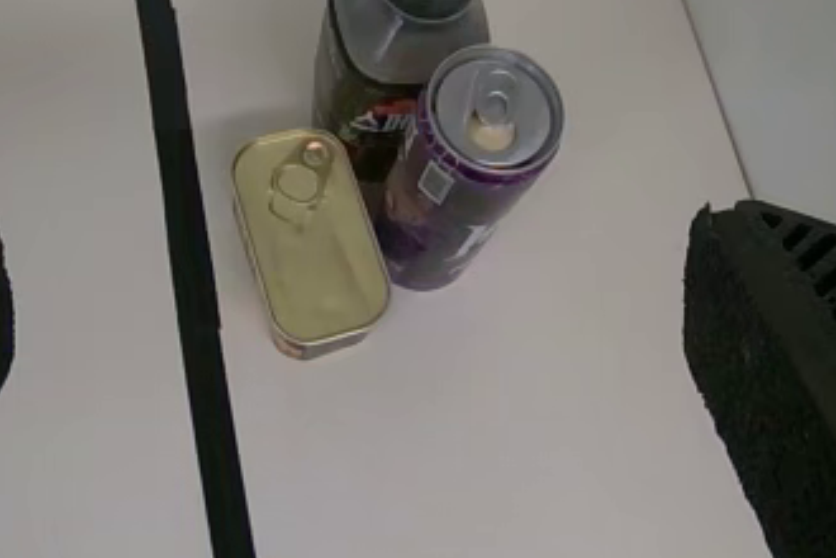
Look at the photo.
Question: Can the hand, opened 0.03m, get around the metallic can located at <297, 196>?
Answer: no

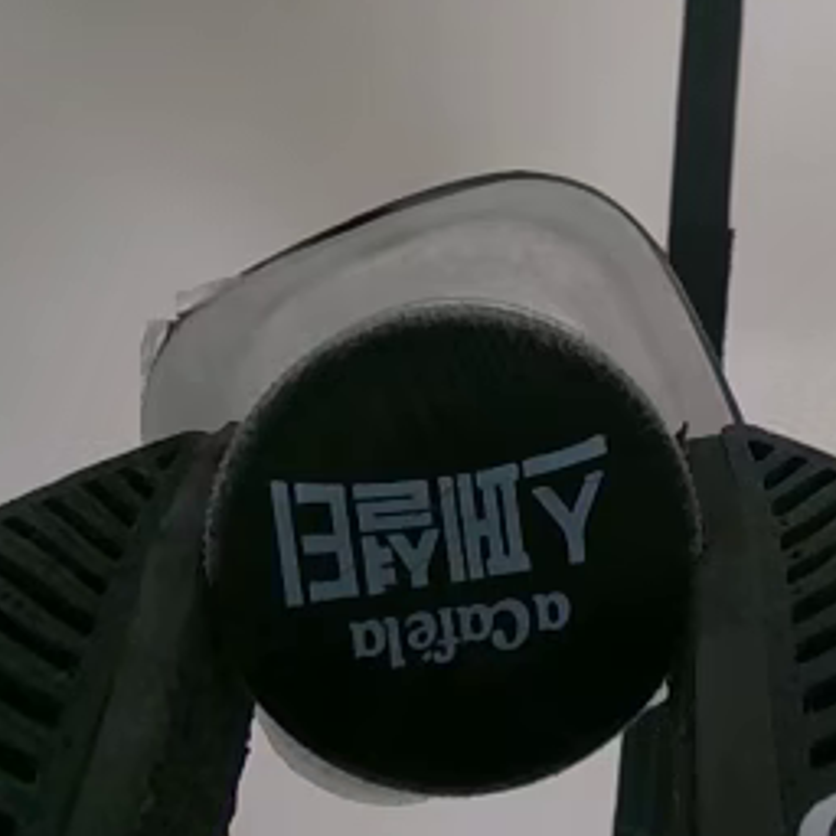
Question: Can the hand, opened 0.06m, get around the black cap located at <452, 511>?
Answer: yes

